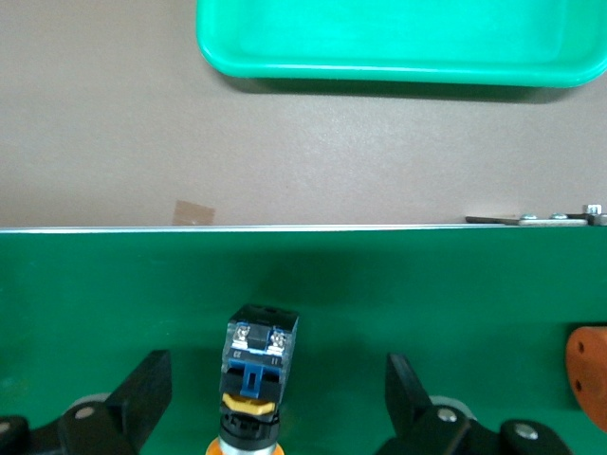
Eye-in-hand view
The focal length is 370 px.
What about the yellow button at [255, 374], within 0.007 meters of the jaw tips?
no
